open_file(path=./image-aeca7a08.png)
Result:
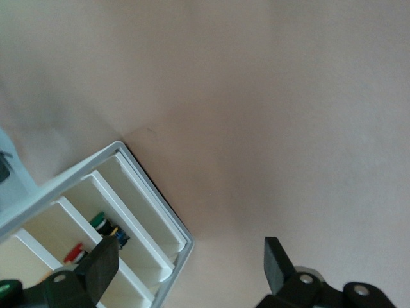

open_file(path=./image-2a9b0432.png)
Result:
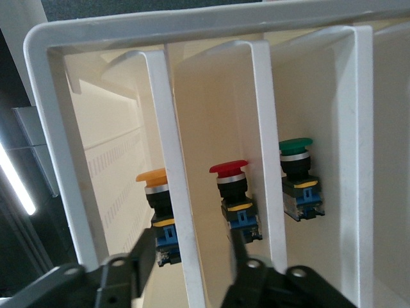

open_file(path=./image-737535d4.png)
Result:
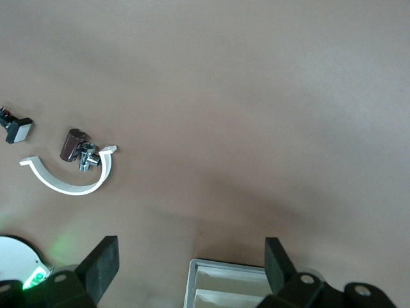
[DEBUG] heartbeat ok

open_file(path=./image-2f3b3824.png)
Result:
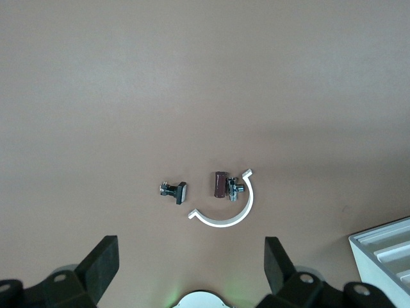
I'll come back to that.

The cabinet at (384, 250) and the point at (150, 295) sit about 0.622 m from each other.
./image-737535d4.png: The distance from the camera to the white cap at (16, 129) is 0.451 m.
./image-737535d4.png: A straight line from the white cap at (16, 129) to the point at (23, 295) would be 0.455 m long.
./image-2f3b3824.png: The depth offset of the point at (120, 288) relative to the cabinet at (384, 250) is 0.146 m.
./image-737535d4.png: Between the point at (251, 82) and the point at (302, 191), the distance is 0.247 m.
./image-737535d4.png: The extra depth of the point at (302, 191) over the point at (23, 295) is 0.407 m.
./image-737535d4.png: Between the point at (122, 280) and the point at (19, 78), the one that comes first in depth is the point at (19, 78).
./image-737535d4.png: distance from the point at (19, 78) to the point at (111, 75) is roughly 0.168 m
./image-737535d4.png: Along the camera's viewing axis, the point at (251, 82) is 0.422 m out.
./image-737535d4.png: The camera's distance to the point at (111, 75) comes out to 0.428 m.
